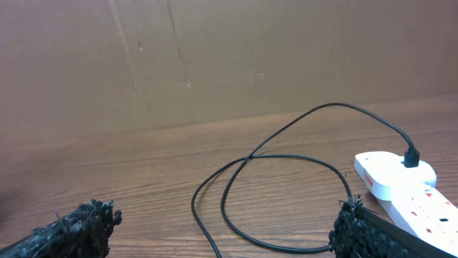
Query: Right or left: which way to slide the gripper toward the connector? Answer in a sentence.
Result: In this image, the connector sits on the gripper's right.
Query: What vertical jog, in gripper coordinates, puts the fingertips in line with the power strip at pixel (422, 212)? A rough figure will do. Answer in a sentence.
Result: The up/down move of the end effector in its own frame that lines it up with the power strip at pixel (422, 212) is 12 centimetres down.
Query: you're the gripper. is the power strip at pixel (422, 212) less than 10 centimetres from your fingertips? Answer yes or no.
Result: No.
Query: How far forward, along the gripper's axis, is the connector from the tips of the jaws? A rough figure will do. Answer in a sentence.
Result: The axial distance from the jaws to the connector is 16 centimetres.
